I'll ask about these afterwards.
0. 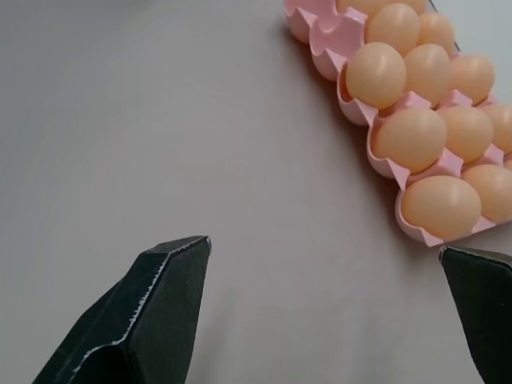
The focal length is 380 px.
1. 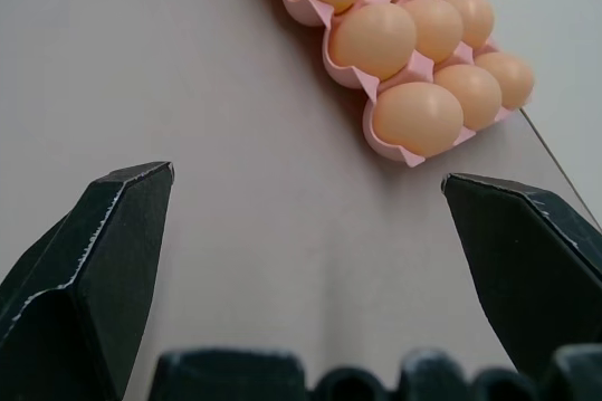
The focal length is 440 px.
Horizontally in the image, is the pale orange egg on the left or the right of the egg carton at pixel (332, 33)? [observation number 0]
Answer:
right
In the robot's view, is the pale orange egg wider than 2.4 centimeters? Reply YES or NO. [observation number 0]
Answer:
YES
